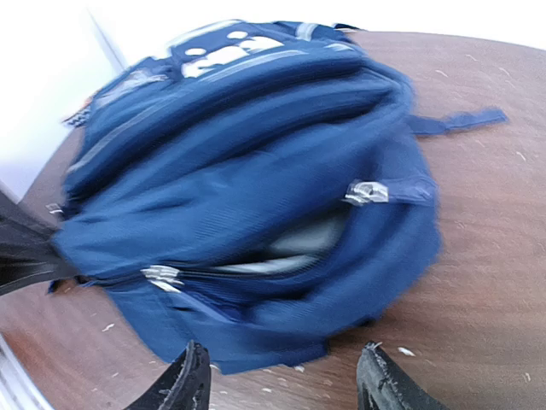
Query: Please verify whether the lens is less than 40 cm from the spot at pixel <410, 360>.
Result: yes
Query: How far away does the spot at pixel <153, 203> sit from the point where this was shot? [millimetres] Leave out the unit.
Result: 109
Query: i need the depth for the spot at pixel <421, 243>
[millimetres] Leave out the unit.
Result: 133
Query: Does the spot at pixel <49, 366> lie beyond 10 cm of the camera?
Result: yes
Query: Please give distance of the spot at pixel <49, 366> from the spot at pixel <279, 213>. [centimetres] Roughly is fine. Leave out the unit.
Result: 35
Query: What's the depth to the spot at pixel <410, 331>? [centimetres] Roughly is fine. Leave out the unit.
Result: 18
